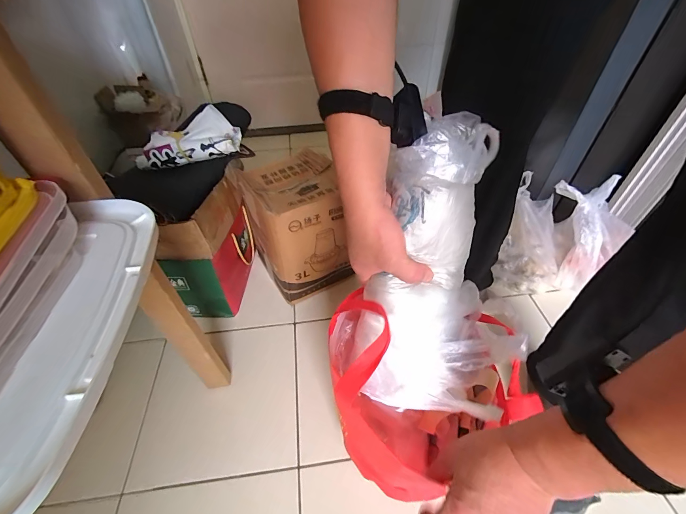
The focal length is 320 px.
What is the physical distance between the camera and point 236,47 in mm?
1480

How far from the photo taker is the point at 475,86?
1.435 ft

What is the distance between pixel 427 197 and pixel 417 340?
177mm

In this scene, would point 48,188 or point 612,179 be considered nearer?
point 48,188

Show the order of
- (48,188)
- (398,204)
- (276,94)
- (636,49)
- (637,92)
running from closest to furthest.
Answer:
(48,188) → (398,204) → (636,49) → (637,92) → (276,94)

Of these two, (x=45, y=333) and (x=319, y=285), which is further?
(x=319, y=285)

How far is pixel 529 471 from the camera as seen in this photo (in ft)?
0.92

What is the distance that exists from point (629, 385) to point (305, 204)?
1.705 feet

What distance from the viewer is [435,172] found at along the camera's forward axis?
0.35 metres

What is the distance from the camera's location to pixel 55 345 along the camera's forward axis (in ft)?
0.71

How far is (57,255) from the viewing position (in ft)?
0.81

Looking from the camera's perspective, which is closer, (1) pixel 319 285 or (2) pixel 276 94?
(1) pixel 319 285

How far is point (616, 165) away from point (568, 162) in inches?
6.22

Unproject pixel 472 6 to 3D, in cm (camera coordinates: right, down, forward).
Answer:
(16.4, -31.8, 40.3)

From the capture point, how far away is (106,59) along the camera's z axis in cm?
97.6

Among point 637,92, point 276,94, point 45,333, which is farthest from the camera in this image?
point 276,94

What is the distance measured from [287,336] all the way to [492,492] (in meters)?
0.58

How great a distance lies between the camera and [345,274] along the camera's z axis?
0.84 metres

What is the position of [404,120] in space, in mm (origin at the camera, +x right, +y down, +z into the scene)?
(67, -150, 348)

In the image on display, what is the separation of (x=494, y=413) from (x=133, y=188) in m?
0.68

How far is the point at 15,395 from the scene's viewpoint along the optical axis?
194mm

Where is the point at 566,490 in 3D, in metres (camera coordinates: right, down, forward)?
(0.185, 0.194, 0.263)

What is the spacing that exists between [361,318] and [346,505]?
2.027 feet
